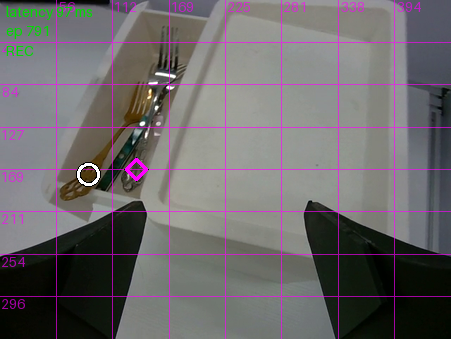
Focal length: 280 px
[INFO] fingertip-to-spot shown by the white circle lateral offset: left by 13.4 centimeters
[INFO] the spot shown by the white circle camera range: 27.5 centimeters
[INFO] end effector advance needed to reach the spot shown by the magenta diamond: 12.4 centimeters
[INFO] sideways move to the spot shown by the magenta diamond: left by 10.0 centimeters
